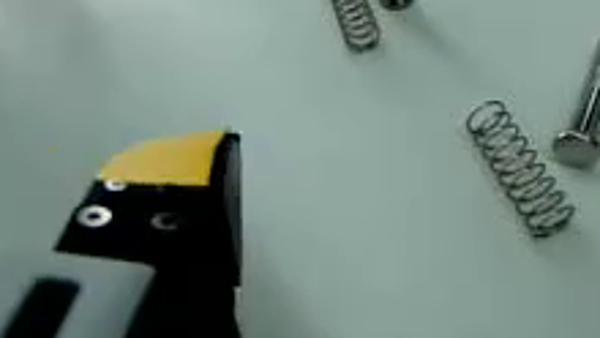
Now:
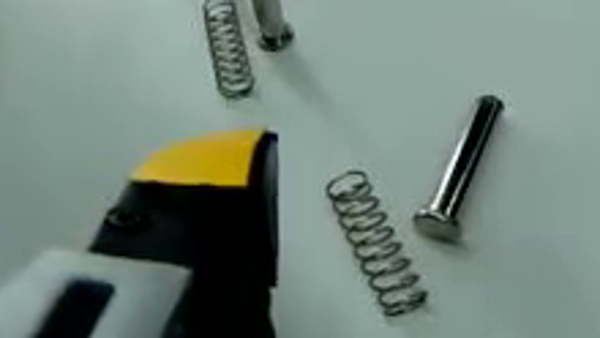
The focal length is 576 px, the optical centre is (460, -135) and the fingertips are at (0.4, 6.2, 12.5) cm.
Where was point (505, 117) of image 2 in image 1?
out of view
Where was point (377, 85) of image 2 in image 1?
[501, 35]
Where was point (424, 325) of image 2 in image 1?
[567, 247]
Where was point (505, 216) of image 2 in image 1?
out of view
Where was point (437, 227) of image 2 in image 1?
[578, 151]
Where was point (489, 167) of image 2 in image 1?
out of view
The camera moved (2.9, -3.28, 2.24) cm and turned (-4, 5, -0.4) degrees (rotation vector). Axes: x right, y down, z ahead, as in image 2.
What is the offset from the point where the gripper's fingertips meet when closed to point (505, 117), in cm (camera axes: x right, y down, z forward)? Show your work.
Match in image 1: out of view, so can't triangulate
Depth by eye ≈ 20.5 cm
Right of the camera ≈ 1.7 cm
Down from the camera ≈ 9.6 cm
Offset = (right, down, depth) − fingertips = (1.7, 9.6, 20.5) − (0.4, 6.2, 12.5) = (1.3, 3.4, 8.0) cm
Between the fingers? no
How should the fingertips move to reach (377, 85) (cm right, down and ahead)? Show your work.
Match in image 1: (501, 35)
Lens distortion: too large to triangulate
Depth by eye ≈ 21.8 cm
Right of the camera ≈ -3.3 cm
Down from the camera ≈ 8.9 cm
Offset = (right, down, depth) − fingertips = (-3.3, 8.9, 21.8) − (0.4, 6.2, 12.5) = (-3.7, 2.7, 9.3) cm
Between the fingers? no
